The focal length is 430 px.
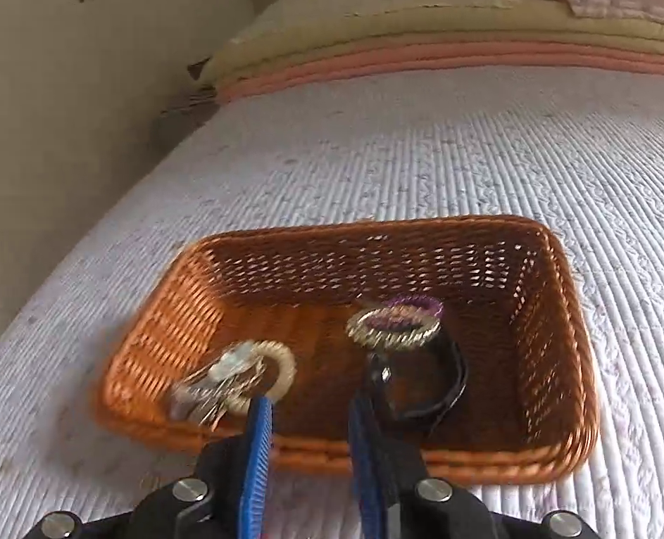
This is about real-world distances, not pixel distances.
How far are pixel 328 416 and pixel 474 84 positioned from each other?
0.778 meters

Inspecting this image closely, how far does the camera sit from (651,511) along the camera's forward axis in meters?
0.163

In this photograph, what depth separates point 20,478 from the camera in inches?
10.34

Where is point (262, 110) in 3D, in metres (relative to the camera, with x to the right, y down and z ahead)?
(-0.151, -0.361, 0.925)

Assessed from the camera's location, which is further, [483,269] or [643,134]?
[643,134]

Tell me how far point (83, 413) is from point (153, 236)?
0.916 feet

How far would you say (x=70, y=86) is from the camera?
1245 mm

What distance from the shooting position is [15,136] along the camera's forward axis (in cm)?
104.2

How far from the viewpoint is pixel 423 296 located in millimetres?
320

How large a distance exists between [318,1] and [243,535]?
3.927 feet

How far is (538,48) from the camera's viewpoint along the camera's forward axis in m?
0.871

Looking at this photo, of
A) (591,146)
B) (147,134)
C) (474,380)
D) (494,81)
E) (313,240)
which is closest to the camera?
(474,380)

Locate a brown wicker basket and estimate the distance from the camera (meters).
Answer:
[525,255], 0.283 meters

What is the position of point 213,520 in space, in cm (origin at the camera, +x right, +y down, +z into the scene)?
(-2.2, 4.7, 7.0)

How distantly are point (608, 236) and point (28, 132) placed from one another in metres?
1.485

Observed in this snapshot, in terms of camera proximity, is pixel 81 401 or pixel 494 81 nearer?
pixel 81 401

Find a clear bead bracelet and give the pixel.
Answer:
(395, 327)

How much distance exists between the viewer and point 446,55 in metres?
0.940

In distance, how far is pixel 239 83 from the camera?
108.2 cm
